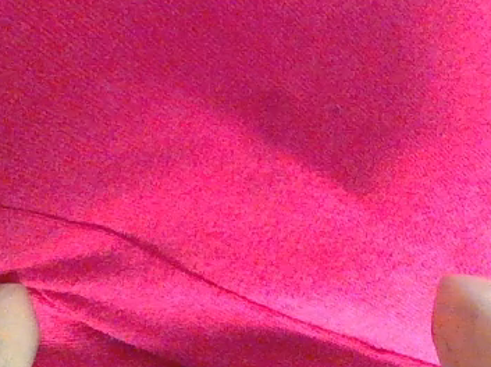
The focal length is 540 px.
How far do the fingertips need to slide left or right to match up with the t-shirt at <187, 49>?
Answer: 0.3in to the left
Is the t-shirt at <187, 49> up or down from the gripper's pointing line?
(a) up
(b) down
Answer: a
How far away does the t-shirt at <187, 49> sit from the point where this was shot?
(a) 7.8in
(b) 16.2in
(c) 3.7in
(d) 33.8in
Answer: c
